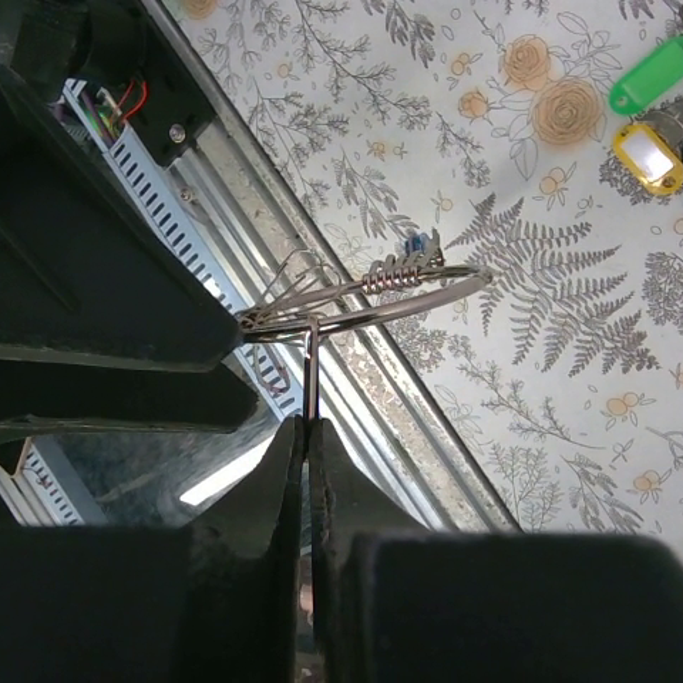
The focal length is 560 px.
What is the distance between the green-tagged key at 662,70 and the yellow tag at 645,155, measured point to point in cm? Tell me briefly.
Estimated: 4.6 centimeters.
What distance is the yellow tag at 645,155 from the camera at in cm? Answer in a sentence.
I'd say 32.7 centimeters.
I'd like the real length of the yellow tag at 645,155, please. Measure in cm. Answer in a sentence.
That's around 5.0 centimeters.
